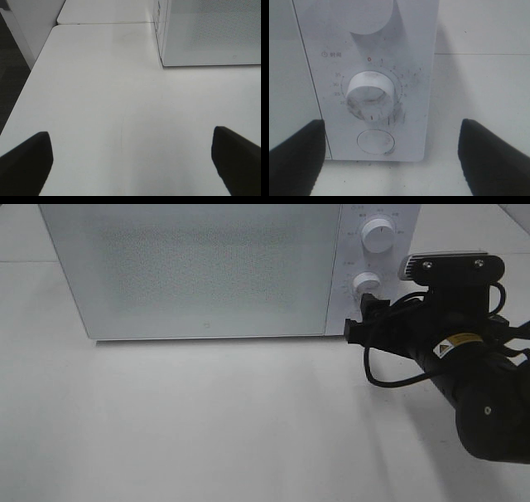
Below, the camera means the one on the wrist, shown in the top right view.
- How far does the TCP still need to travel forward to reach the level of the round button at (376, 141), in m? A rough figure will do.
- 0.08 m ahead.
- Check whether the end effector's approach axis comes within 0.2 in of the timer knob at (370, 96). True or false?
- false
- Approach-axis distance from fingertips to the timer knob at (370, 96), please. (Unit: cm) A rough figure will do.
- Approx. 5 cm.
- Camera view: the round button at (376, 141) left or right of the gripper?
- It's left for the round button at (376, 141).
